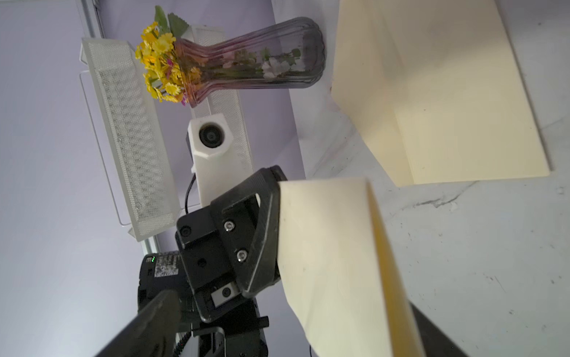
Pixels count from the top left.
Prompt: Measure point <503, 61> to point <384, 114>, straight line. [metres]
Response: 0.111

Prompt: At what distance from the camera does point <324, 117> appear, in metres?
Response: 0.435

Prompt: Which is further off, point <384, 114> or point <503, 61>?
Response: point <384, 114>

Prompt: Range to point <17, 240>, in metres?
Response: 0.510

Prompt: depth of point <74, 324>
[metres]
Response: 0.564

